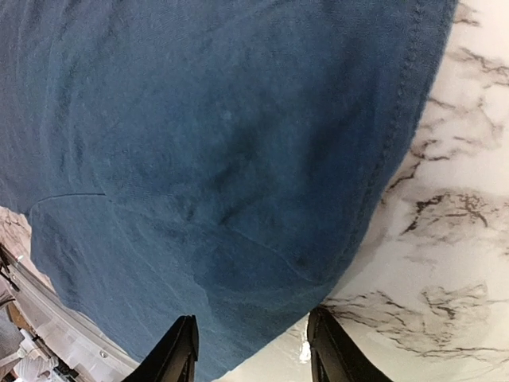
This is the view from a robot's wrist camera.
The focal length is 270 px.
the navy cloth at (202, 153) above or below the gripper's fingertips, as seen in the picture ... Above
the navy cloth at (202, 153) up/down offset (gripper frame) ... Up by 0.061 m
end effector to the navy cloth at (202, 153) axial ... 0.018 m
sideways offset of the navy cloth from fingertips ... Left by 0.015 m
